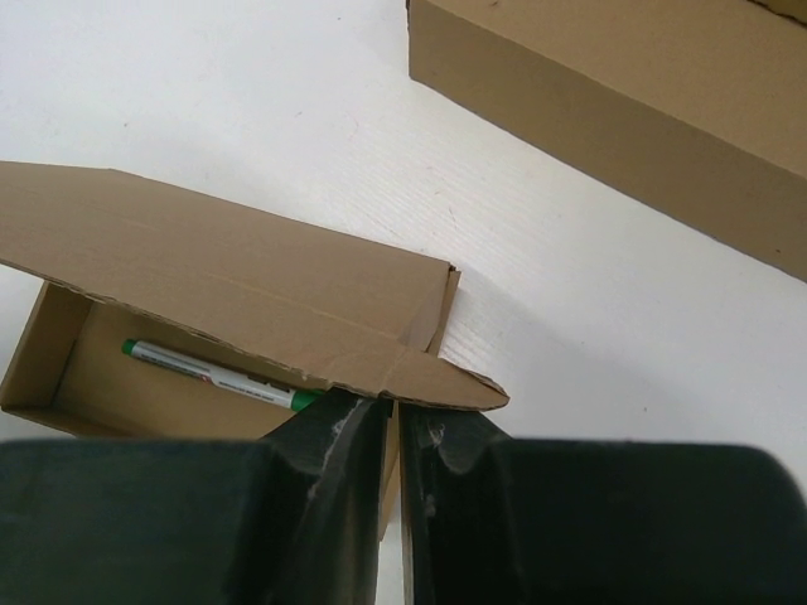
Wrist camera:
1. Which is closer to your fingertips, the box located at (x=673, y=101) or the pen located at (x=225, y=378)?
The pen
